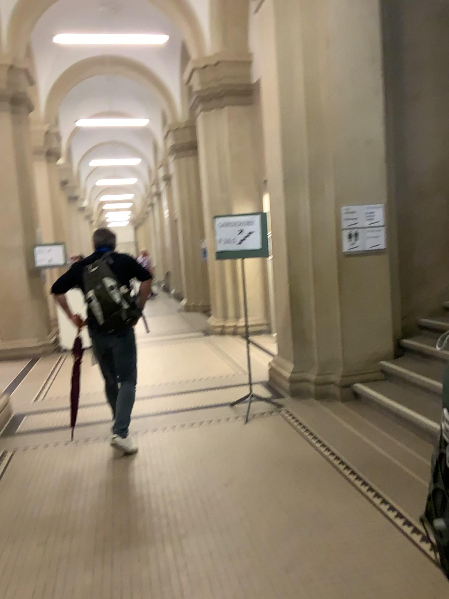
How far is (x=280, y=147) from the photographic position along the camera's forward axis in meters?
4.86

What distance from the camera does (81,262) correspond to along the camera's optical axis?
395 centimetres

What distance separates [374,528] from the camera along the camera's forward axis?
8.46 ft

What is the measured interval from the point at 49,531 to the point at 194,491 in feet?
2.83

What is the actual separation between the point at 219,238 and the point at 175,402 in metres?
1.71

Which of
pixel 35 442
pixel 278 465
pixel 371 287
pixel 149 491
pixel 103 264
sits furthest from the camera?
pixel 371 287

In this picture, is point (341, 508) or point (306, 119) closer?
point (341, 508)

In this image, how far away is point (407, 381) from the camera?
438 cm

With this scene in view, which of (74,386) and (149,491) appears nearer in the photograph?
(149,491)

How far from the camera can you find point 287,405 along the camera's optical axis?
4.68m

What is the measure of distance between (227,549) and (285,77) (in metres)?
4.14

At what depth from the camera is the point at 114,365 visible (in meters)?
3.92

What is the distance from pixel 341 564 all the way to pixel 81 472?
1968mm

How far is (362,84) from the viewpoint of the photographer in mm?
4551

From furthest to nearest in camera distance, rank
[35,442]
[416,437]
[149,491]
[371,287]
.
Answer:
1. [371,287]
2. [35,442]
3. [416,437]
4. [149,491]

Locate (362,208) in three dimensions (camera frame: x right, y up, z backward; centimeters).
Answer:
(129, 84, -468)

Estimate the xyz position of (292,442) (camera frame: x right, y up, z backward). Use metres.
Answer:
(0.51, -1.10, -3.80)

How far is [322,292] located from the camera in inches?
189

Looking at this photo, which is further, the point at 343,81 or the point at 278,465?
the point at 343,81

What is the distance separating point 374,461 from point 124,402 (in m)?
1.88

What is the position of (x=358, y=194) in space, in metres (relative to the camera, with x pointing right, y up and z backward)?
(1.24, 0.97, -4.66)

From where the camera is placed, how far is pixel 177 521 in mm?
2773

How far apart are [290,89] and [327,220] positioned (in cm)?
131
